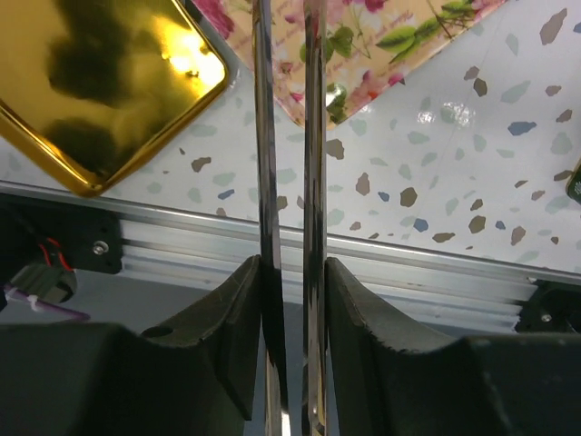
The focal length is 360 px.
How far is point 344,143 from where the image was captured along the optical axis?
278mm

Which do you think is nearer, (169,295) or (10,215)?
(10,215)

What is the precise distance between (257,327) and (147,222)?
0.243 m

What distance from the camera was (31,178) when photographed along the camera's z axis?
307 mm

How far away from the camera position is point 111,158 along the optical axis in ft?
0.949

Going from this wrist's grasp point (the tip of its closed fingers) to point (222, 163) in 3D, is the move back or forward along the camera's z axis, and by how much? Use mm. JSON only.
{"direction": "forward", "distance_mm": 142}

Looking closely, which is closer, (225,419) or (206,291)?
(225,419)

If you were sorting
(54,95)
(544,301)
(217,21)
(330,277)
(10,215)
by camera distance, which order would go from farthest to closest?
(544,301) > (10,215) > (54,95) > (217,21) > (330,277)

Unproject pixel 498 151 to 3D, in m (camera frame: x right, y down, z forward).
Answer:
(0.157, -0.057, 0.277)

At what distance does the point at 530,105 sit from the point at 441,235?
0.124m

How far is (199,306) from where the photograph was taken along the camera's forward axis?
9.3 cm

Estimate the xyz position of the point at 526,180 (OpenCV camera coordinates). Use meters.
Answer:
(0.188, -0.035, 0.289)

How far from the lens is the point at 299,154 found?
0.285 metres

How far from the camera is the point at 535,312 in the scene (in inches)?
14.24

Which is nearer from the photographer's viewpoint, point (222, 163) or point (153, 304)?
point (222, 163)

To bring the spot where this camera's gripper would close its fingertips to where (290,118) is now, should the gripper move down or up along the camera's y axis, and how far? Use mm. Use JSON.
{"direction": "up", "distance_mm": 92}

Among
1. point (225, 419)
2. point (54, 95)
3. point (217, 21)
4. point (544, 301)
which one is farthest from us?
point (544, 301)

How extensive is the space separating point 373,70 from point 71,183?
25.7 cm

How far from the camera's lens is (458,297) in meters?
0.362

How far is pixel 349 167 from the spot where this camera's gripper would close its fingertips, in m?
0.160

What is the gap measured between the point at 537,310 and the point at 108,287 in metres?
0.444

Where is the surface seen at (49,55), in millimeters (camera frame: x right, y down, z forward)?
(-175, -118, 248)

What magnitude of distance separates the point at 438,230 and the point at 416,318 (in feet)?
0.364

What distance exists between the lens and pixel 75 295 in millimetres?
381

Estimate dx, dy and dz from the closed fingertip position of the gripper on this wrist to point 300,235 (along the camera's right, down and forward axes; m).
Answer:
(0.004, -0.007, 0.179)

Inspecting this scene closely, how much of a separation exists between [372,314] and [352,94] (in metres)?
0.200

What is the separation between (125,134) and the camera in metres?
0.278
